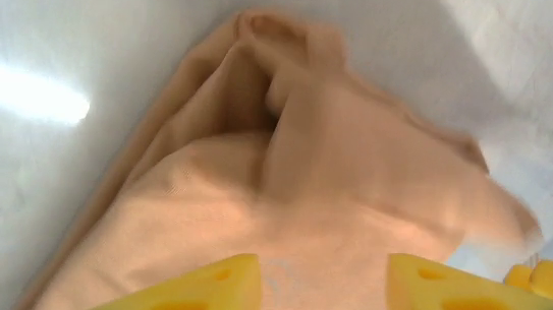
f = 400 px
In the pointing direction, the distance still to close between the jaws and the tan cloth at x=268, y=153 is 55 mm.
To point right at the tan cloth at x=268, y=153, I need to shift 19 mm to the left and 1 mm up.
